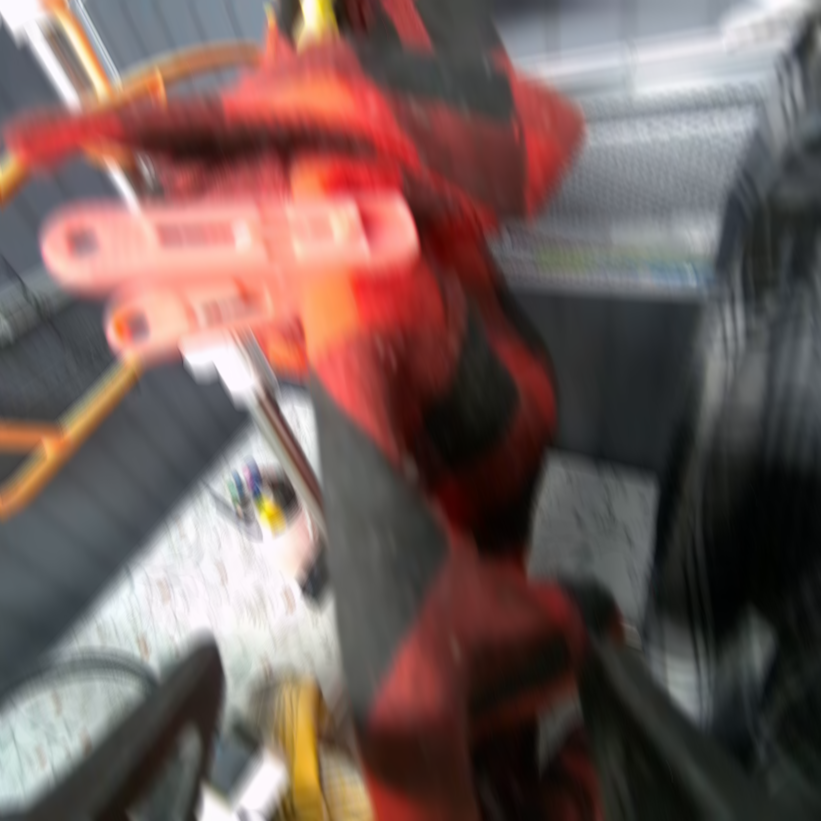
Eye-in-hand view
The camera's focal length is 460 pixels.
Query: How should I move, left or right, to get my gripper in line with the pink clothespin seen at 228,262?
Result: left
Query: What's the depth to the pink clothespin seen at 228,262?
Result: approx. 7.3 cm
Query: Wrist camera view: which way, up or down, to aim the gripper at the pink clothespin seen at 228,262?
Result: up
